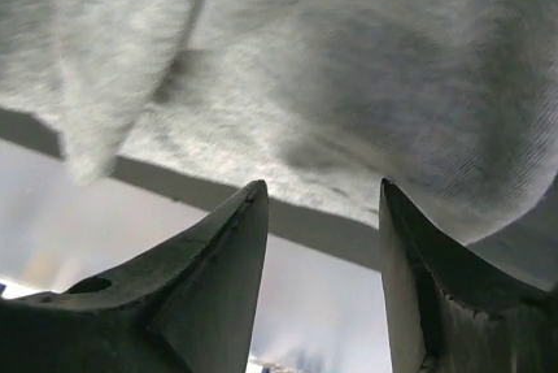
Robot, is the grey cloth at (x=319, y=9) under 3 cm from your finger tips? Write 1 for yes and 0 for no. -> 0
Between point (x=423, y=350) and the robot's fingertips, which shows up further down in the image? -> point (x=423, y=350)
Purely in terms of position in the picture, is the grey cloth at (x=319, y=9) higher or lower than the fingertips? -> higher
